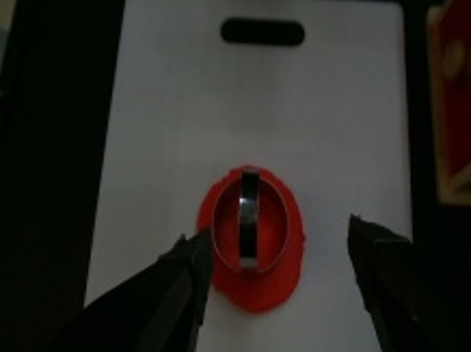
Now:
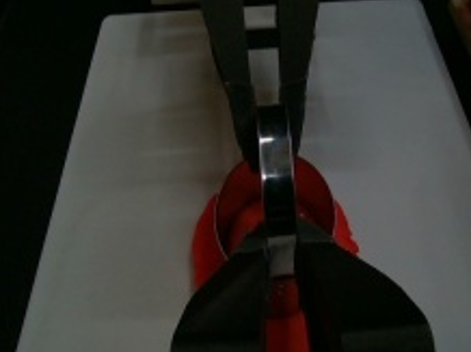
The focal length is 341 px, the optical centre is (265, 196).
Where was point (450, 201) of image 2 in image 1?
[376, 209]
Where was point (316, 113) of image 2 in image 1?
[294, 118]
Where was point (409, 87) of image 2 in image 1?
[371, 102]
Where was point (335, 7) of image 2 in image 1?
[327, 4]
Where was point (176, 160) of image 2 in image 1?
[187, 148]
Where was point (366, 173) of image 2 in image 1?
[321, 178]
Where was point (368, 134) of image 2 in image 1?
[329, 144]
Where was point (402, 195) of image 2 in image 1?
[344, 199]
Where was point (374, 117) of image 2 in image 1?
[337, 128]
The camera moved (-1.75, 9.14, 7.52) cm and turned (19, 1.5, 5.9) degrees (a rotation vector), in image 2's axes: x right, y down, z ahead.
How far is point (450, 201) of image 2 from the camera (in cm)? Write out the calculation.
In image 1: (376, 209)
Lens distortion: small
Corrected for the turn = (376, 209) rotated by (-19, -1.5, -5.9) degrees = (380, 315)
Disparity in y = 315 - 201 = 114 px
Pixels from centre = 315 - 196 = 119 px
Depth = (focal length * move down - pixels from centre * move ahead) / disparity = (341 * 9.14 - 119 * 7.52) / 114 = (3116.74 - 894.88) / 114 = 2221.86 / 114 = 19.5 cm
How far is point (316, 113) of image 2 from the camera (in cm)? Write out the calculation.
In image 1: (294, 118)
Lens distortion: small, but non-square pixels can throw off triangulation
Estimated depth ≈ 23.5 cm
